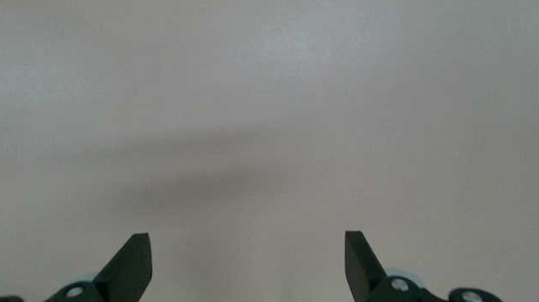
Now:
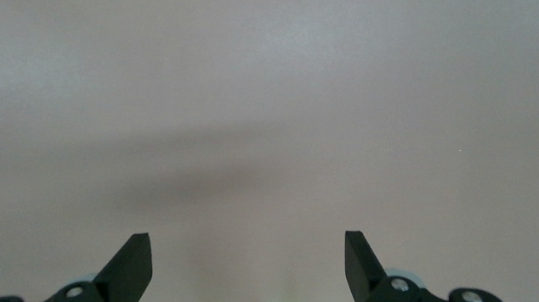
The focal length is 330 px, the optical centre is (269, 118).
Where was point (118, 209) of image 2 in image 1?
[117, 213]
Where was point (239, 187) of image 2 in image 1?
[237, 190]
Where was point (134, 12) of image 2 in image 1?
[134, 17]
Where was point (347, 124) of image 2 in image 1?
[344, 127]
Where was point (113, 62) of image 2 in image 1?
[113, 66]
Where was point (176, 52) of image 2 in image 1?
[175, 56]
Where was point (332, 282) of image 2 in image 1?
[330, 286]
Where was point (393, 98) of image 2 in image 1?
[390, 102]
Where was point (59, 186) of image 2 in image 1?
[59, 189]
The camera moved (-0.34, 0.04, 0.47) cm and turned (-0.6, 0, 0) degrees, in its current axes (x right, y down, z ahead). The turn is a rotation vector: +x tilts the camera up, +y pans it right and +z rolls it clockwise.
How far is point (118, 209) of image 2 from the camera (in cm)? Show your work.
Same point in image 1: (117, 213)
Lens distortion: small
Without the rotation = (117, 213) rotated by (0.6, 0, 0) degrees = (117, 209)
Disparity in x = 117 - 118 = -1 px, too small to triangulate
Depth ≈ 67.5 cm
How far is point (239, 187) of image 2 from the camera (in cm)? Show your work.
Same point in image 1: (237, 190)
Lens distortion: small
Without the rotation = (237, 190) rotated by (0.6, 0, 0) degrees = (237, 186)
Disparity in x = 237 - 239 = -2 px, too small to triangulate
Depth ≈ 66.9 cm
